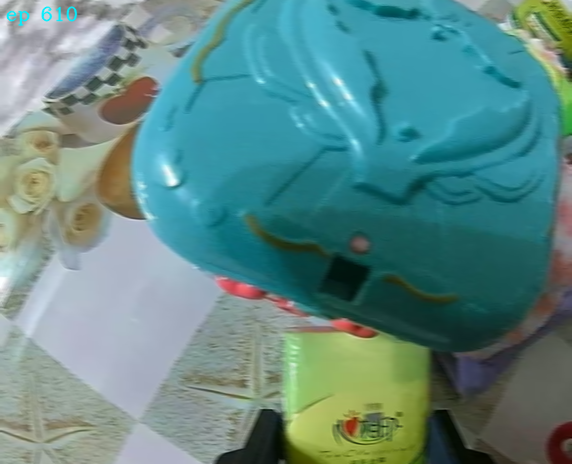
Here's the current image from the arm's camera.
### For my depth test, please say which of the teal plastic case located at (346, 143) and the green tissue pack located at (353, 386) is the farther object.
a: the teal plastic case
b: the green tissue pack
b

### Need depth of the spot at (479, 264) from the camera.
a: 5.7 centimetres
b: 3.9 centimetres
a

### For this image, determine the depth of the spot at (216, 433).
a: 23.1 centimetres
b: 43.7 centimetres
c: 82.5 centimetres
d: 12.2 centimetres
d

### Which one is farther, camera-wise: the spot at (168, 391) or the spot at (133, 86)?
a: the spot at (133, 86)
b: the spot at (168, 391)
a

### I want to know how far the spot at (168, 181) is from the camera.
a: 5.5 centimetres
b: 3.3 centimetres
a

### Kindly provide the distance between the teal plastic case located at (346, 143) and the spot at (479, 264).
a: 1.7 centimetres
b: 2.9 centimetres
b

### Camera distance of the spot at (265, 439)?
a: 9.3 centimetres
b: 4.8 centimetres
a

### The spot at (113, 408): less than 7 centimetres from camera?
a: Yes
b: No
b

